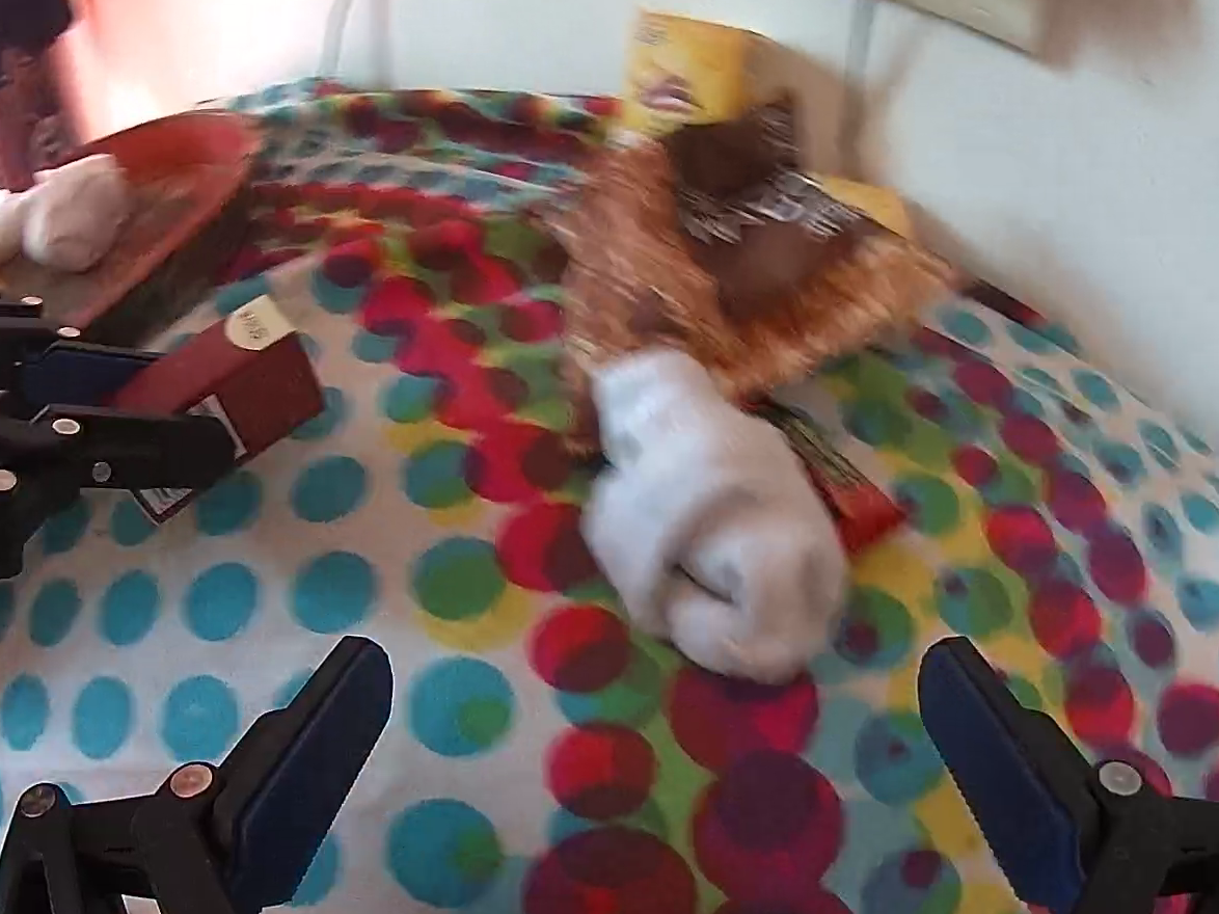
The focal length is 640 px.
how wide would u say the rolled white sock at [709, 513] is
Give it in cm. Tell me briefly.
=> The rolled white sock at [709, 513] measures 5 centimetres across.
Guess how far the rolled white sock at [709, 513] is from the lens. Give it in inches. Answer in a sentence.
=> Seen from the camera, the rolled white sock at [709, 513] lies at a depth of 5 inches.
